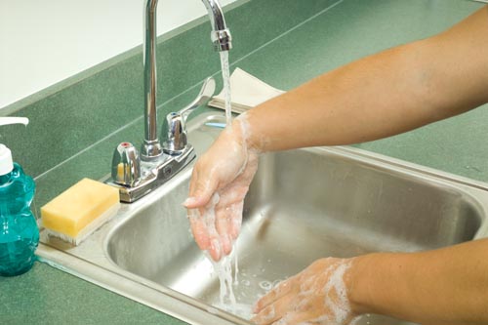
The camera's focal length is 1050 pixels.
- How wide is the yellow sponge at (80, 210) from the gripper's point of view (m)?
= 0.06
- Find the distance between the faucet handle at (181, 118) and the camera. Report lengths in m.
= 1.45
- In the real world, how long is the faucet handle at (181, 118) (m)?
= 0.12
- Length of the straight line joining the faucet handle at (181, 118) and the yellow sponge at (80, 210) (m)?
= 0.23
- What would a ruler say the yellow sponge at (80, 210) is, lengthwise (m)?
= 0.10
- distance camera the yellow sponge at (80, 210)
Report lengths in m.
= 1.28
